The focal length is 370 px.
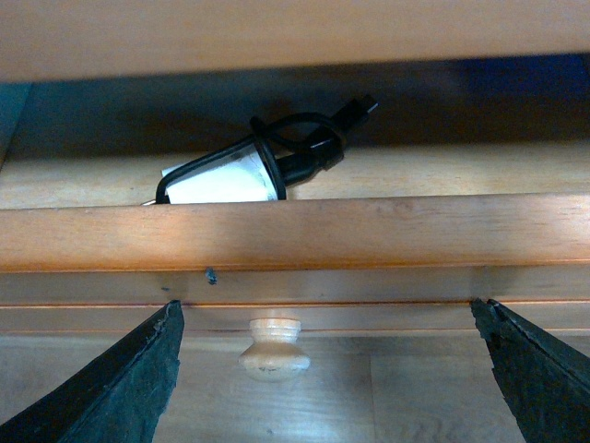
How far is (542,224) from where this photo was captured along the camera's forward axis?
0.079 m

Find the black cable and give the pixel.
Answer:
(303,147)

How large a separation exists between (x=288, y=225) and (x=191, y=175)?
0.322 feet

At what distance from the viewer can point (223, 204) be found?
8.4 centimetres

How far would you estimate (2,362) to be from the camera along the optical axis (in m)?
0.473

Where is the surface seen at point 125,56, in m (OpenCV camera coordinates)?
(-0.035, -0.035, 0.075)

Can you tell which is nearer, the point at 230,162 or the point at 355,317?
the point at 355,317

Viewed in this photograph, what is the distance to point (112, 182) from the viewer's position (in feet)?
0.648

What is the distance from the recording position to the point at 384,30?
69 mm

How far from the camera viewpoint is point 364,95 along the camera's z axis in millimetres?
205

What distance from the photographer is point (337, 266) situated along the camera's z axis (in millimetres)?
78

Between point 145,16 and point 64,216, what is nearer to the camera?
point 145,16

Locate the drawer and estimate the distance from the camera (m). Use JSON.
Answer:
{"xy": [296, 230], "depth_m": 0.081}

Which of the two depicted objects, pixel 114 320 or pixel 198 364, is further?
pixel 198 364

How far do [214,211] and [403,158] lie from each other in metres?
0.133

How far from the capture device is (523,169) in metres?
0.183

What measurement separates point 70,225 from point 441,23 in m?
0.090

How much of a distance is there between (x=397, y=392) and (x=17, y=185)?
0.410m

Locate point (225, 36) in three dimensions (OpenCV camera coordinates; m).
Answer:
(-0.014, -0.037, 0.070)
